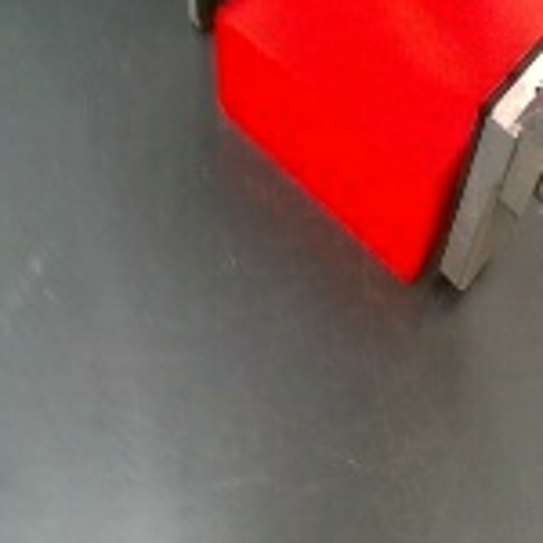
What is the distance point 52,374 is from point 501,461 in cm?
9.3

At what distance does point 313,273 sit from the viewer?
13.3cm

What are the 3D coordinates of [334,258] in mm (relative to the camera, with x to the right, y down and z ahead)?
(15, -2, 134)

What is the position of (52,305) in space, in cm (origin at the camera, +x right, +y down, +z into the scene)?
(-4.7, 0.5, 12.5)

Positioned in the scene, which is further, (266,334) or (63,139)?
(63,139)

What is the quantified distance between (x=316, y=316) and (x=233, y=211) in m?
0.029

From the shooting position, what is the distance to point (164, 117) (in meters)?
0.151

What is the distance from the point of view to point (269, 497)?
0.362ft

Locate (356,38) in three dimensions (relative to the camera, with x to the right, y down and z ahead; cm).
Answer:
(2.0, -4.2, 13.2)

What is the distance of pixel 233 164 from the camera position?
14.5 centimetres

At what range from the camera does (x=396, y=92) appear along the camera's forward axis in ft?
0.409

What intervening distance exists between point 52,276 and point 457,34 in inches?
4.13

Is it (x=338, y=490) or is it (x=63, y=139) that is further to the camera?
(x=63, y=139)

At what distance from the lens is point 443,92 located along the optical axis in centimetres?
12.5

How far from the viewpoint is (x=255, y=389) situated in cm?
12.0

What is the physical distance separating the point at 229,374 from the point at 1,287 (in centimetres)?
5.3

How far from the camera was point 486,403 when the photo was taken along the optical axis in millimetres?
120

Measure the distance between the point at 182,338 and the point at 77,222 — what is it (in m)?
0.035

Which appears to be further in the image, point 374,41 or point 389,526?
point 374,41

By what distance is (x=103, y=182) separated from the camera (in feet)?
0.462
